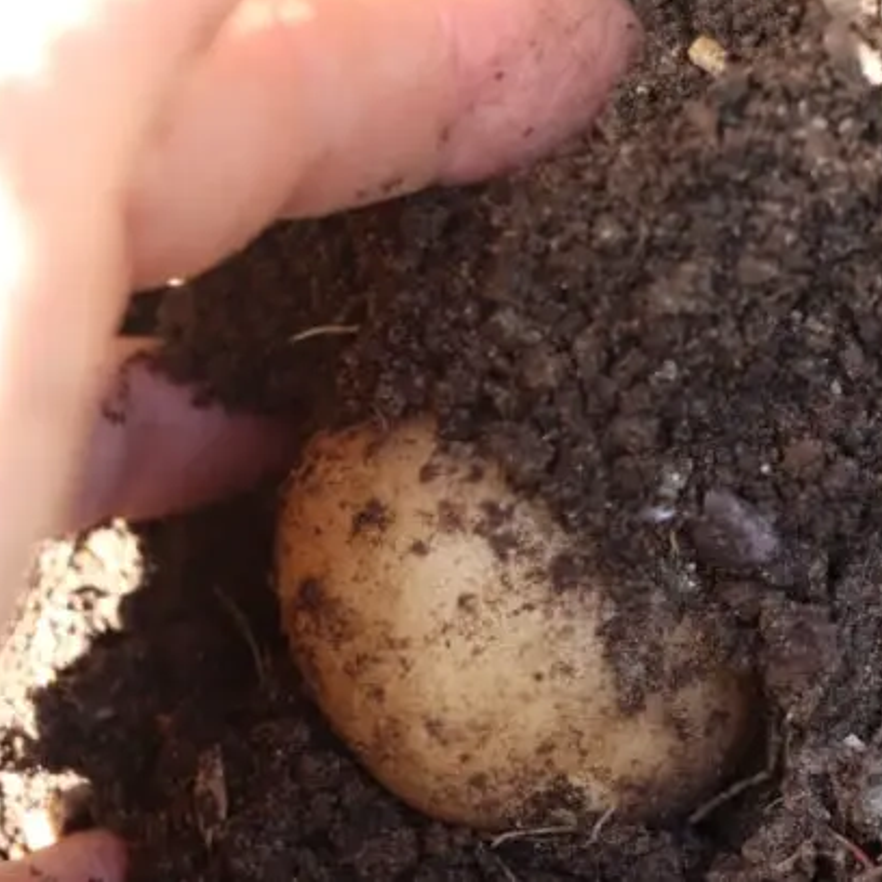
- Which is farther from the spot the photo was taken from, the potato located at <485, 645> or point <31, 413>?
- My answer is the potato located at <485, 645>.
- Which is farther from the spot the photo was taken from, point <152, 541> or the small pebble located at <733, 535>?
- My answer is point <152, 541>.
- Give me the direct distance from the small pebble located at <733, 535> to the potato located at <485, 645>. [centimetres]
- Roughly 3.2 centimetres.
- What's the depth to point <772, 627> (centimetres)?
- Maybe 30.4 centimetres.
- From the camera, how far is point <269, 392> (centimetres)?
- Point <269, 392> sits about 35.0 centimetres away.
